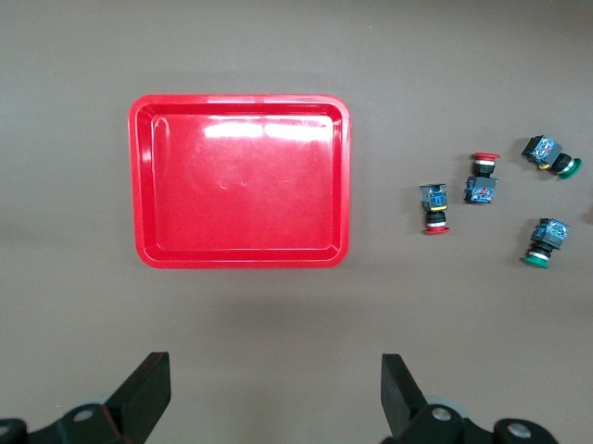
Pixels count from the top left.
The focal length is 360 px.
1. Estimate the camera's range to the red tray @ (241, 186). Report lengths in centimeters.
57.4 cm.
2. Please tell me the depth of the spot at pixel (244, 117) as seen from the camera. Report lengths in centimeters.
55.9 cm.
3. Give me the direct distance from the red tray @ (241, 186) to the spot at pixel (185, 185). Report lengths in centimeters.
8.9 cm.
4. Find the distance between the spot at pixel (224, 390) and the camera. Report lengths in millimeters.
627 mm.
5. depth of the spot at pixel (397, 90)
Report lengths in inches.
22.0 in.
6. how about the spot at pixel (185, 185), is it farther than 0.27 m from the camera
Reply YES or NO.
YES.
